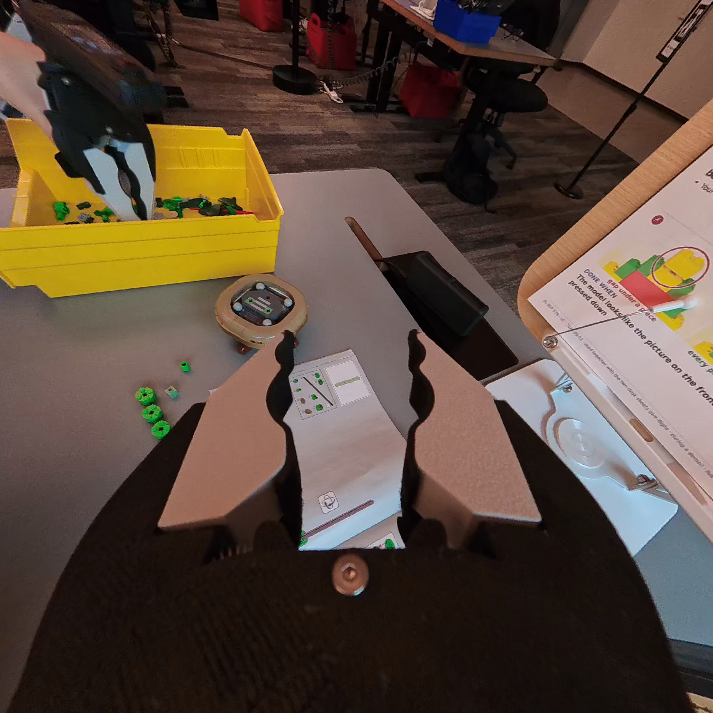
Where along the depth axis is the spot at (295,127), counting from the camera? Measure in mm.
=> 2275 mm
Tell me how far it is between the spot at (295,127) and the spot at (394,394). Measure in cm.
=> 260 cm
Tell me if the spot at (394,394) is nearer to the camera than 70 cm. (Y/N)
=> Y
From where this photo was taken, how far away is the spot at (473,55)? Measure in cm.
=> 158 cm
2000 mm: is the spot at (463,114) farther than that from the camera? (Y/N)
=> Y
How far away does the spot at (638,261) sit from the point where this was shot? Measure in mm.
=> 249 mm
